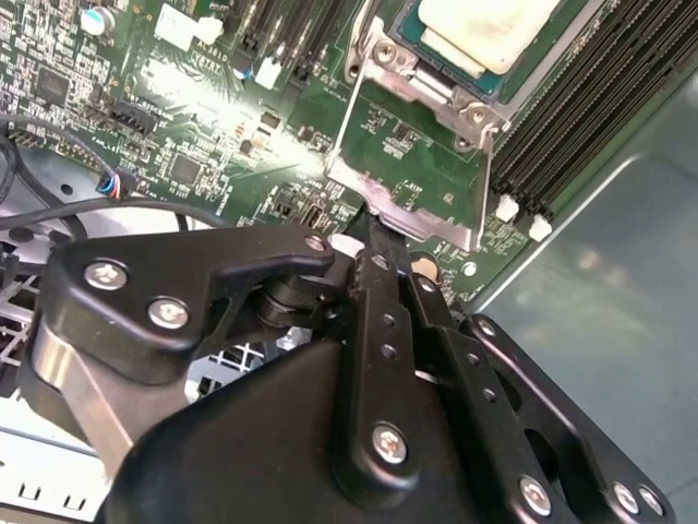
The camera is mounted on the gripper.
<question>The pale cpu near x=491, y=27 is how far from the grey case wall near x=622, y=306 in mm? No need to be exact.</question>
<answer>159 millimeters.</answer>
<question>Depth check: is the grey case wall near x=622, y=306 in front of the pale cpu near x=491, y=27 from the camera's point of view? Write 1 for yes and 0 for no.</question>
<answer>0</answer>
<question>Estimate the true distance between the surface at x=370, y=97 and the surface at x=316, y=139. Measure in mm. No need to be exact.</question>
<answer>28 millimeters.</answer>
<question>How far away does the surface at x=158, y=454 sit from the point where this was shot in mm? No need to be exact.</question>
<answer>53 millimeters.</answer>
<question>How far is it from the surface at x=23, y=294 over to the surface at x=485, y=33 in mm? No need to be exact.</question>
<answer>229 millimeters.</answer>
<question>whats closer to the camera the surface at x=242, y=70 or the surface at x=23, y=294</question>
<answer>The surface at x=242, y=70.</answer>
